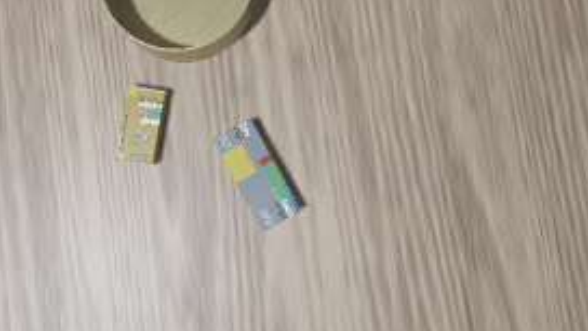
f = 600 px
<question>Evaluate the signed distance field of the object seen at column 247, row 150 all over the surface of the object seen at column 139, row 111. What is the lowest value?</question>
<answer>about 4 cm</answer>
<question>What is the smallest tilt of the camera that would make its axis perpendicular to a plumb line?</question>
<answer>about 87°</answer>
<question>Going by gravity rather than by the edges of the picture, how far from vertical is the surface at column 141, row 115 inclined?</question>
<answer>about 90°</answer>
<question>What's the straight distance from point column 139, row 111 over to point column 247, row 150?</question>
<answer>about 8 cm</answer>
